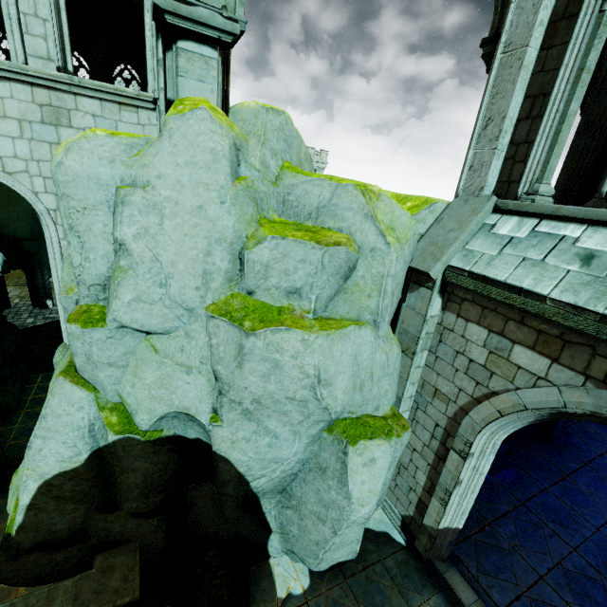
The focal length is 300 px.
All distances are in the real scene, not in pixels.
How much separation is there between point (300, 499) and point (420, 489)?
310 centimetres

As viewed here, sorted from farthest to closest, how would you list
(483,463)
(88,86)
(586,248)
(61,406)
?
1. (88,86)
2. (483,463)
3. (61,406)
4. (586,248)

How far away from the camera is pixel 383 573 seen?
6.43m

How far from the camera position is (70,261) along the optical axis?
16.3 feet

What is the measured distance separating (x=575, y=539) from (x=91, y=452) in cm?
1116

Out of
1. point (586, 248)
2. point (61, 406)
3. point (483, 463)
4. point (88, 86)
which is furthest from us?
point (88, 86)

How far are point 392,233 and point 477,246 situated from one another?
160 centimetres

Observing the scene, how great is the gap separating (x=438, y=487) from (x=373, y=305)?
4268mm

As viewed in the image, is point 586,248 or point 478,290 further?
point 478,290

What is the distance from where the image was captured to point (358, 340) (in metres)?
4.81

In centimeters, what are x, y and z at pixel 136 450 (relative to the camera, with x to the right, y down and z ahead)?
(-294, 259, 534)

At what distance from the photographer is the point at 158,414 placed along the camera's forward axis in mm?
5281

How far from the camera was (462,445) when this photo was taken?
18.8 ft

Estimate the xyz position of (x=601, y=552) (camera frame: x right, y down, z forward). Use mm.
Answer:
(7114, 5938, 7238)

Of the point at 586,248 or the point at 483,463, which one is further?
the point at 483,463

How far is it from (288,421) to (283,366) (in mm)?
1029

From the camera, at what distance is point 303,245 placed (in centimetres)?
442

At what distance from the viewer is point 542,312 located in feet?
14.2

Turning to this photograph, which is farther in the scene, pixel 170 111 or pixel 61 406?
pixel 61 406

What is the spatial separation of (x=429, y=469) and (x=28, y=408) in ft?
74.9

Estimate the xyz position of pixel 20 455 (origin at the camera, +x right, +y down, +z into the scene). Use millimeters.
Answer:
(-14415, 7751, 15453)

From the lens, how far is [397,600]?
6.02m

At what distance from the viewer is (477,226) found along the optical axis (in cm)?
553
